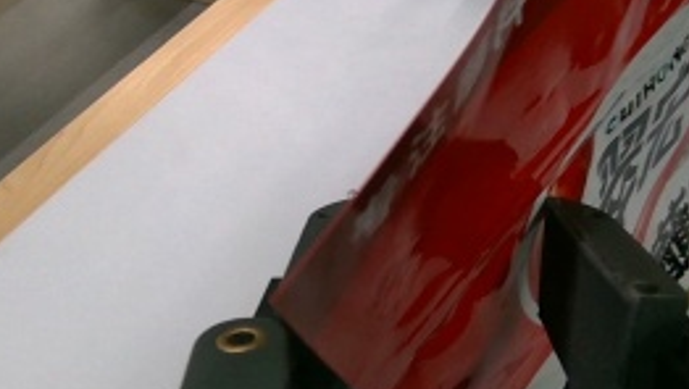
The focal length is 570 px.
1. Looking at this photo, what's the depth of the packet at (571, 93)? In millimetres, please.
99
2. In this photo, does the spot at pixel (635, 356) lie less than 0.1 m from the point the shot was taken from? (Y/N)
Y.
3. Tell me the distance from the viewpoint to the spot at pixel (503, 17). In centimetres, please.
8.2
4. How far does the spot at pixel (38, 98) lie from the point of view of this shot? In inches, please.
64.9
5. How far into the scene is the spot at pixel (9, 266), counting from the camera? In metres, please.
0.368
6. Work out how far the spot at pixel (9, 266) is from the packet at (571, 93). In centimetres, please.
36.9
